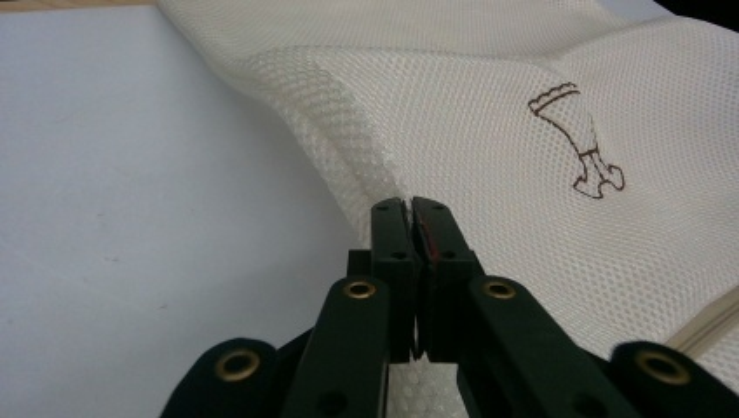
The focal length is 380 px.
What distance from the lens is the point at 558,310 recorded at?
7.16 inches

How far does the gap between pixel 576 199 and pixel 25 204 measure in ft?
0.93

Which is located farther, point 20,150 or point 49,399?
point 20,150

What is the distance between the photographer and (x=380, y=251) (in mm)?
85

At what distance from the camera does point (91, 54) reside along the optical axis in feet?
0.77

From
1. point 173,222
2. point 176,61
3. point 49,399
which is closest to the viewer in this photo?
point 49,399

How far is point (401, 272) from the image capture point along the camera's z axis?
3.20 inches

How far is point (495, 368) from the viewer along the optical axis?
62 millimetres

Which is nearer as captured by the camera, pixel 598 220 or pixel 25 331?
pixel 25 331

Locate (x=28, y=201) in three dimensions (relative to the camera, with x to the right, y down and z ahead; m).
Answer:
(-0.156, -0.004, 0.172)

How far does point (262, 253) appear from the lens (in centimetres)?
17.9

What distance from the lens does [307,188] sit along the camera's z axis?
0.21m

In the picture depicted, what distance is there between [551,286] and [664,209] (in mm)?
120

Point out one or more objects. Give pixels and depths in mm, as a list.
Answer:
- netting (488, 131): 213 mm

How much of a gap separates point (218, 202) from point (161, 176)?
34mm

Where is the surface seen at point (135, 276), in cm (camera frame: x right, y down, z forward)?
(-10.1, 2.9, 16.2)

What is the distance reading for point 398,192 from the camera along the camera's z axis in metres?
0.14

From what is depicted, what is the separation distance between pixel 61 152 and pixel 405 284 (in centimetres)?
20.1
